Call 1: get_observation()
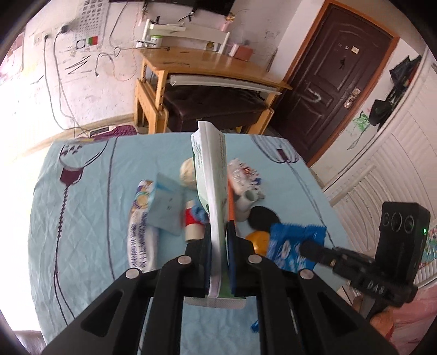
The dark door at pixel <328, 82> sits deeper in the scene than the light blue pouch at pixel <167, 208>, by 103.6 centimetres.
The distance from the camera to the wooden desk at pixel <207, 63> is 81.3 centimetres.
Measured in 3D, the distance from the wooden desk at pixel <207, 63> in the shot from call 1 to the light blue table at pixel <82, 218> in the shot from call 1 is 102.4 centimetres.
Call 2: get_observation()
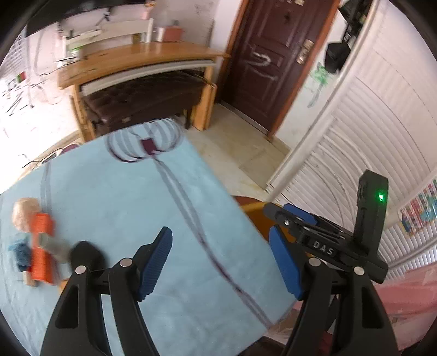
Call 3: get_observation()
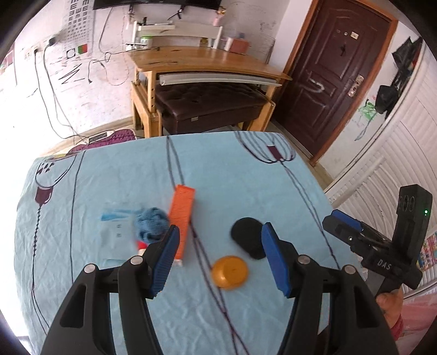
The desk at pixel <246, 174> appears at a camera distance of 27.3 centimetres.
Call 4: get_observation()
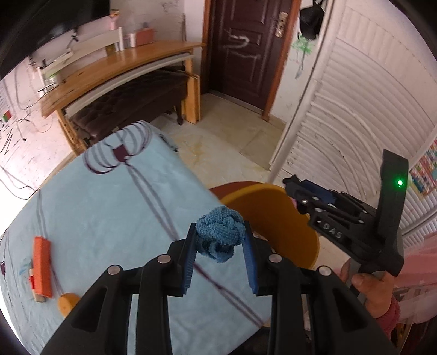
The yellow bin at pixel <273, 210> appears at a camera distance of 41.3 centimetres.
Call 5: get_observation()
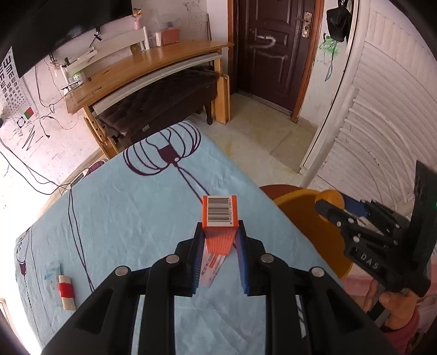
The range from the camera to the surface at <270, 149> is 130.0 centimetres.
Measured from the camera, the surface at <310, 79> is 107.3 centimetres away.
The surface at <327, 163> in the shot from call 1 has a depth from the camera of 152.3 centimetres.
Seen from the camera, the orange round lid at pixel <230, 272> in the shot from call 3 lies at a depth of 15.8 centimetres.
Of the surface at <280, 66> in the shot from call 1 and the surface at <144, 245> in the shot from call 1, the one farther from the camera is the surface at <280, 66> in the shot from call 1.
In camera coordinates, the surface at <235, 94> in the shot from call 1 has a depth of 120.6 centimetres.
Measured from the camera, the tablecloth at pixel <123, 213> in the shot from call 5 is 20.8 centimetres away.
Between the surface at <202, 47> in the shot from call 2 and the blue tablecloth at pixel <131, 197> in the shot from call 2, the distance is 140.7 centimetres.
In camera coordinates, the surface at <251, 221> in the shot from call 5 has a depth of 20.2 centimetres.
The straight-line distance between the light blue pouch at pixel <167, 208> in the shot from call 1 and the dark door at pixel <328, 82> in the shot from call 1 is 193.6 centimetres.
